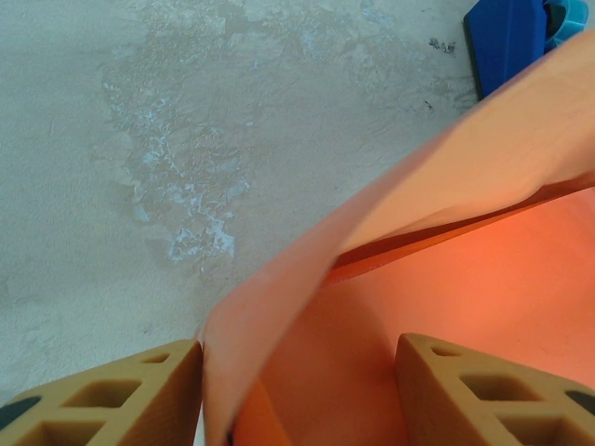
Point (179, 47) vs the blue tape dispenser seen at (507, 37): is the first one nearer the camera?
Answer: yep
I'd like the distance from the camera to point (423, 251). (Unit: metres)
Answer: 0.106 metres
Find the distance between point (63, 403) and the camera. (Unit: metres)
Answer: 0.063 metres
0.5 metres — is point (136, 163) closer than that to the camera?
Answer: yep
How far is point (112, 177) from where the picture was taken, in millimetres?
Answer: 230 millimetres
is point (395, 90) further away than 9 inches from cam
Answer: yep
